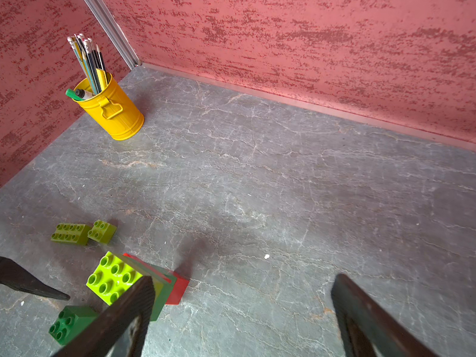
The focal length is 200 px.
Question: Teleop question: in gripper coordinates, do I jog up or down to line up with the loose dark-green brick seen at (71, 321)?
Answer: Down.

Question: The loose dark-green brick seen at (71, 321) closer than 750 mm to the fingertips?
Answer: Yes.

